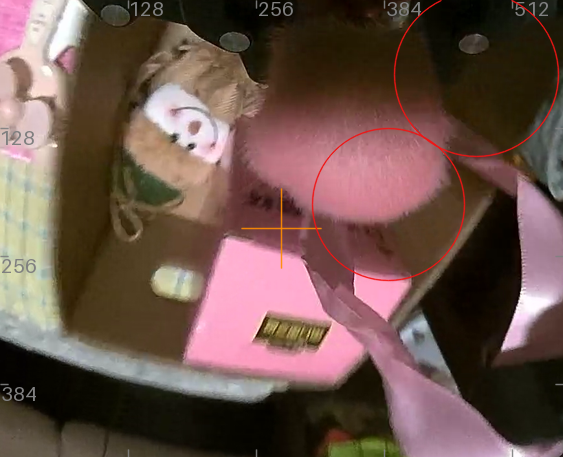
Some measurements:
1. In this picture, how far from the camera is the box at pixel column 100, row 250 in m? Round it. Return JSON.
{"result_m": 0.27}
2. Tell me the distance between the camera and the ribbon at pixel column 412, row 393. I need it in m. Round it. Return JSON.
{"result_m": 0.08}
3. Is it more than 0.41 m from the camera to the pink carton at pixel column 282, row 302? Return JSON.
{"result": false}
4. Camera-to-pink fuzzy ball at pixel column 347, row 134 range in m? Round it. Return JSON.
{"result_m": 0.07}
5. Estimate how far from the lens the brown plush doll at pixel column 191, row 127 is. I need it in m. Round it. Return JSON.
{"result_m": 0.26}
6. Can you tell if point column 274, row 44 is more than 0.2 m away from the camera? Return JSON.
{"result": false}
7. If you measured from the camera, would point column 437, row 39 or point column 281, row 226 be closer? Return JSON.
{"result": "point column 437, row 39"}
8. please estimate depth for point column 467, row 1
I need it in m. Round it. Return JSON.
{"result_m": 0.06}
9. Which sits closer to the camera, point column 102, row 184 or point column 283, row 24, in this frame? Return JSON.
{"result": "point column 283, row 24"}
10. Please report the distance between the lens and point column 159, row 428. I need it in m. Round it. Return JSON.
{"result_m": 0.85}
